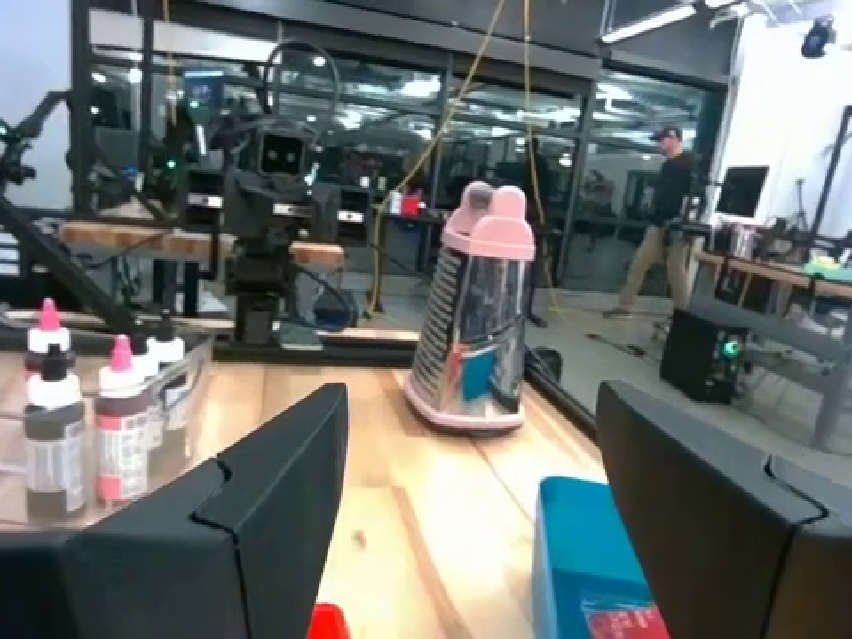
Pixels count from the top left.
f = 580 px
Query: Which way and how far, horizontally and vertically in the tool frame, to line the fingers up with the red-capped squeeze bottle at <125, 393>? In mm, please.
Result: The alignment correction needed for the red-capped squeeze bottle at <125, 393> in gripper coordinates is 223 mm left and 133 mm down.
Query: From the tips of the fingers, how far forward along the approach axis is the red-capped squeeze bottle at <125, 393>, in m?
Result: The red-capped squeeze bottle at <125, 393> is 0.255 m ahead.
